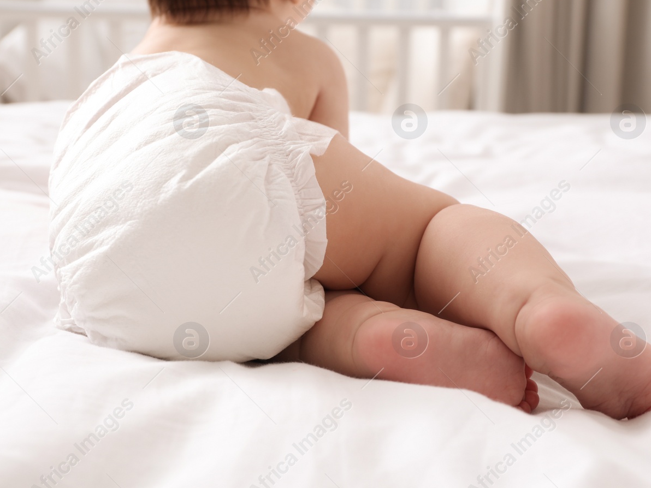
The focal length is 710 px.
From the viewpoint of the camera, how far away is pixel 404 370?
520mm

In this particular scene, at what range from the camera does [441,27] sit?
2356 millimetres

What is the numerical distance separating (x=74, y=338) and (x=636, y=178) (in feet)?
2.94

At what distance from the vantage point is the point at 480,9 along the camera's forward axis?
2843 mm

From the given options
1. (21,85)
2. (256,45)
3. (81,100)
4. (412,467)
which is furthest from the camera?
(21,85)

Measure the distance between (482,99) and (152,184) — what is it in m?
2.24

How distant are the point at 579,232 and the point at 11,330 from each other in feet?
2.19

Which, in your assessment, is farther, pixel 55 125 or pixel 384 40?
pixel 384 40

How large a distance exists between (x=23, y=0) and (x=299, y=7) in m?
2.54

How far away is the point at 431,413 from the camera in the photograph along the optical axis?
445 mm

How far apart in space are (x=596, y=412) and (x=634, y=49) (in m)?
2.51

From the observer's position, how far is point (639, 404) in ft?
1.66

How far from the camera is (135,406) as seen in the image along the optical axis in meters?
0.45

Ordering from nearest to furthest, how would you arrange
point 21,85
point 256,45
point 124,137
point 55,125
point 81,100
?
1. point 124,137
2. point 81,100
3. point 256,45
4. point 55,125
5. point 21,85

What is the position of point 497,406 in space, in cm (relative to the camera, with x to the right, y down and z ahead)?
(11, 10, 46)

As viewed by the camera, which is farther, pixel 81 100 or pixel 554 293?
pixel 81 100

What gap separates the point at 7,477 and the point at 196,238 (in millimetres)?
210

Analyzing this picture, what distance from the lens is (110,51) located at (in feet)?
8.85

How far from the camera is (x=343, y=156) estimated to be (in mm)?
642

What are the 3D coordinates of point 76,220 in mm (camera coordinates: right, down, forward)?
(-202, -19, 568)

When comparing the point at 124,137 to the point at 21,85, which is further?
the point at 21,85

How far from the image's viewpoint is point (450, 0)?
3317mm

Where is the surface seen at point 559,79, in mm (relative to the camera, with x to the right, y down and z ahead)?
(890, -626, 2717)
